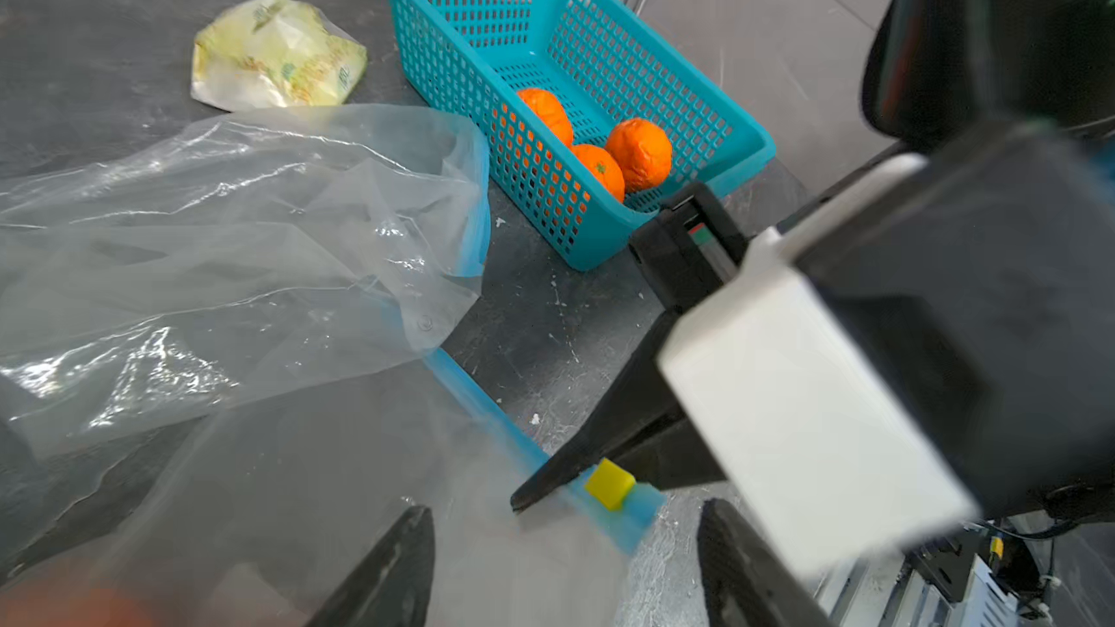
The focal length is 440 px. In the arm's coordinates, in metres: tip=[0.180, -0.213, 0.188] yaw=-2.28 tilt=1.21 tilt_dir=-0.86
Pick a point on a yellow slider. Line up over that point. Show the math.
Yellow slider: pixel (608, 483)
Going straight down, the gripper lands at: (567, 534)
Error right in the picture ≈ 0.015 m
Error up in the picture ≈ 0.014 m
Picture right, in the arm's axes = (cos(yaw), sin(yaw)) = (cos(-2.28), sin(-2.28)) = (-0.651, -0.759)
Picture up, in the arm's axes = (-sin(yaw), cos(yaw)) = (0.759, -0.651)
Move = error right × picture right + error up × picture up = 0.015 × (-0.651, -0.759) + 0.014 × (0.759, -0.651) = (0.001, -0.020) m
Goal = tip + move = (0.180, -0.213) + (0.001, -0.020) = (0.181, -0.233) m
Distance to move = √(0.001² + (-0.020)²) = 0.02002 m
Lined up to begin with (within 0.02 m)? 0.02002 ≥ 0.02, so no
